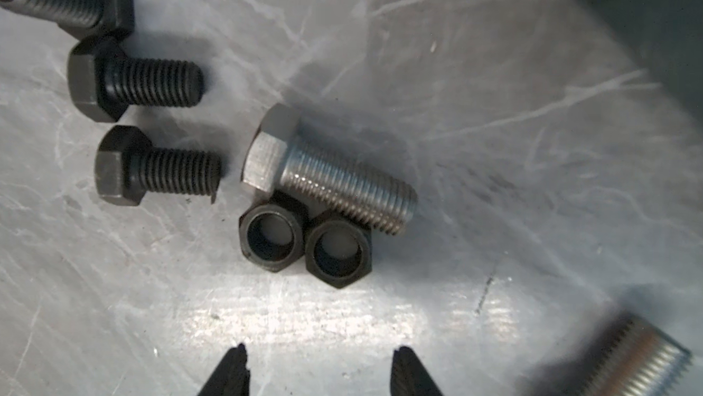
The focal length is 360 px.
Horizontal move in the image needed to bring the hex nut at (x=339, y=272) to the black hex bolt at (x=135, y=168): left.
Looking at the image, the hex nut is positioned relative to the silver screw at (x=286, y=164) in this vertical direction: down.
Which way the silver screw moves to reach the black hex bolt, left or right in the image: left.
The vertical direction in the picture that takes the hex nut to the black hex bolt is up.
